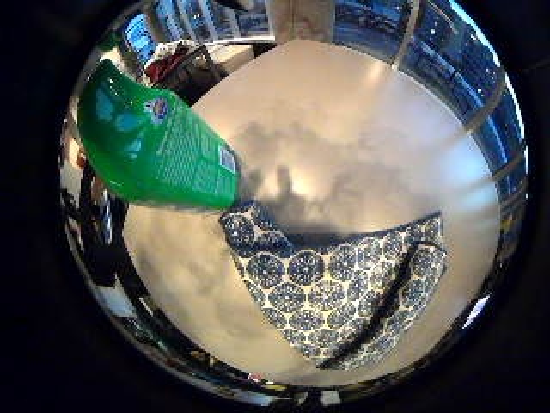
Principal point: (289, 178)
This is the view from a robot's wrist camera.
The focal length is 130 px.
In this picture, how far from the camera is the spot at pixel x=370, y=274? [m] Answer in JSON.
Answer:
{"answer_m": 0.118}
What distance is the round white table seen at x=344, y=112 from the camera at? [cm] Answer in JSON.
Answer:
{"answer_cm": 21.6}
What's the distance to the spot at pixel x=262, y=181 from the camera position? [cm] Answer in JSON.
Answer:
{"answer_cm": 17.9}
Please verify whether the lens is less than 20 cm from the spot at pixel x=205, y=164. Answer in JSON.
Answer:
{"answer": true}
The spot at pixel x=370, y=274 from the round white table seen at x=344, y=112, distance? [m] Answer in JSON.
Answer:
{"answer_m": 0.258}
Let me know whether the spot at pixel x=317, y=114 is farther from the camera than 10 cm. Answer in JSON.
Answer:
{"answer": true}
